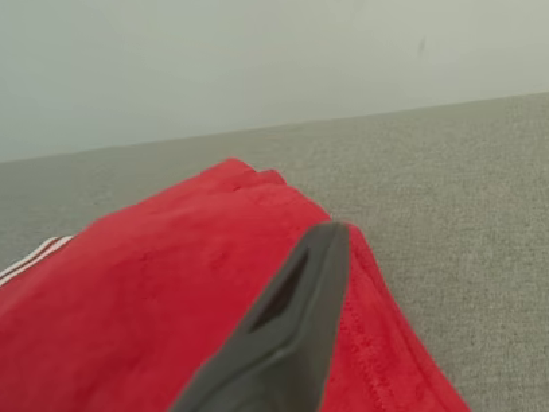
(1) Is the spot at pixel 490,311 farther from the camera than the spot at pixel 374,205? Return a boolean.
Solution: false
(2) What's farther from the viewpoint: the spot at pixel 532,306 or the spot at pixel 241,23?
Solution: the spot at pixel 241,23
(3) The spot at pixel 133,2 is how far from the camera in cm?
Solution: 64.7 centimeters
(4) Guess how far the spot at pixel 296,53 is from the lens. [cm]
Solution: 62.1 centimeters
